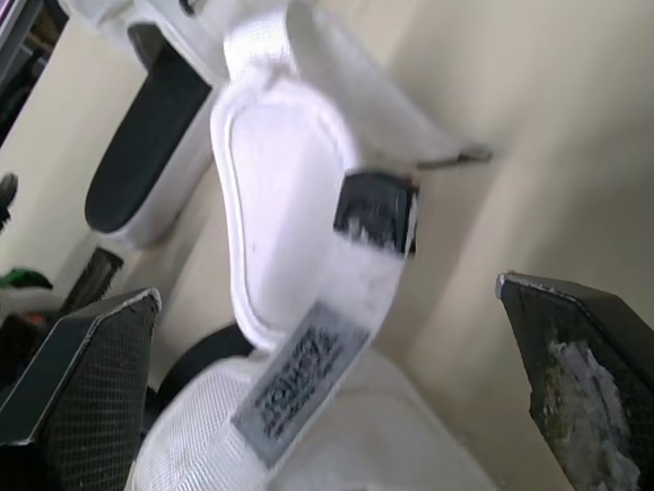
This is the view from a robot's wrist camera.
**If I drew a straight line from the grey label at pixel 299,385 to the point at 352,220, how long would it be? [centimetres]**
3.9

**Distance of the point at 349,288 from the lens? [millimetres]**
118

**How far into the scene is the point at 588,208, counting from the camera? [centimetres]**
15.8

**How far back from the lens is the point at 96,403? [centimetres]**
7.0

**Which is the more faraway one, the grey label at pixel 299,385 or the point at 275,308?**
point at 275,308

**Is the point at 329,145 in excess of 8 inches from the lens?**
no

